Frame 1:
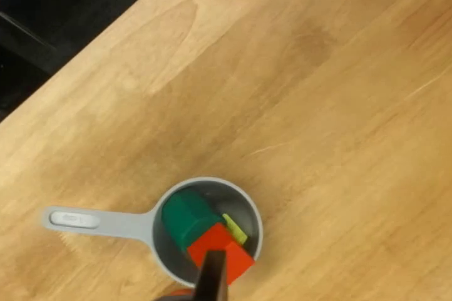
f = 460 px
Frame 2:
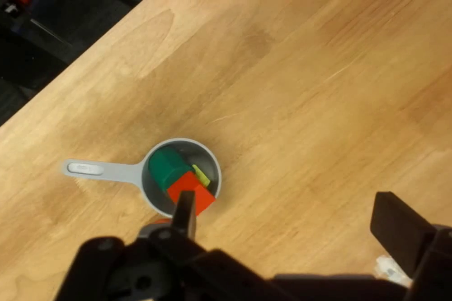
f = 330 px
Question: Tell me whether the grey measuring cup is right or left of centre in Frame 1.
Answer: left

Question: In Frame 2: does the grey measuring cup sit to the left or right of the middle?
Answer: left

